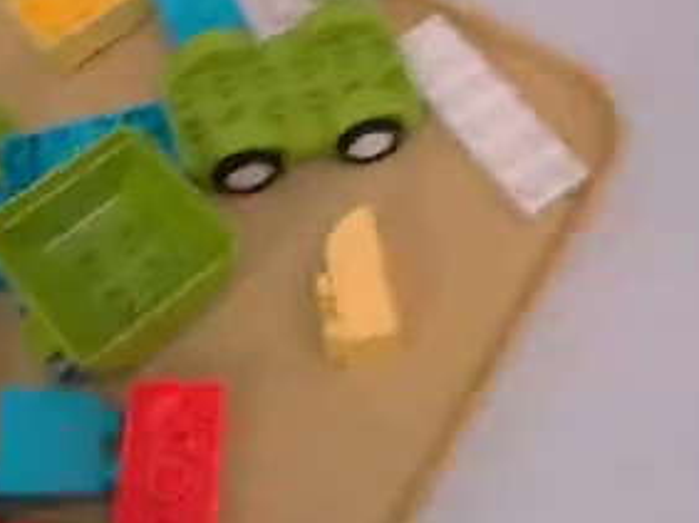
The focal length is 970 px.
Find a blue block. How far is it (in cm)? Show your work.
Pixel: (58, 439)
Opposite edges: (54, 385), (54, 499)
Size in pixels = 499 - 385 = 114 px
Actual size: about 3.5 cm
Distance = focal length * actual size / size in pixels = 970 * 3.5 / 114 = 29.8 cm
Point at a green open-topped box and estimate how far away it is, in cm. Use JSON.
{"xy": [110, 251], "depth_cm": 33.7}
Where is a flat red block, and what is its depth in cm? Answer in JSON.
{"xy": [172, 484], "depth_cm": 31.3}
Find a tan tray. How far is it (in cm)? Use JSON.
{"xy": [291, 479], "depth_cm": 32.7}
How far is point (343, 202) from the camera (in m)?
0.379
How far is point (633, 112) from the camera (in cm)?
41.1
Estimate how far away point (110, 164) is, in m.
0.340
